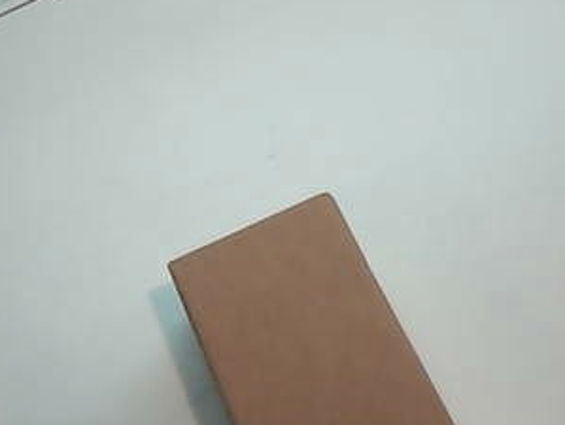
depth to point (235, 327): 0.304 metres
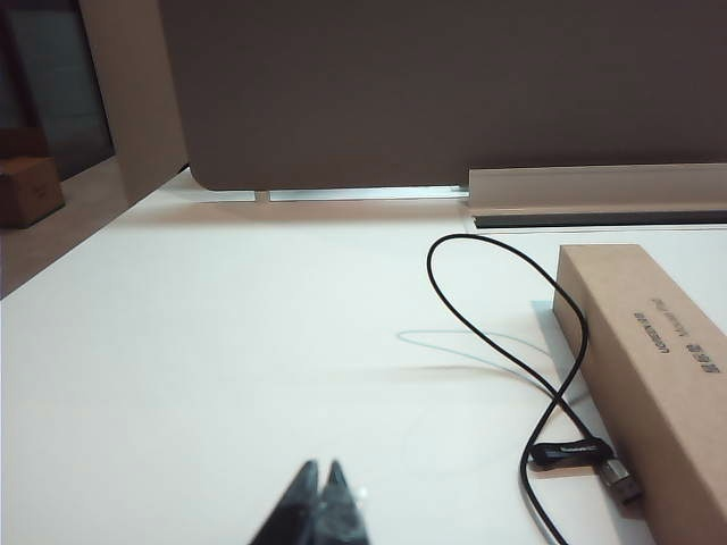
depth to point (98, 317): 0.497 metres
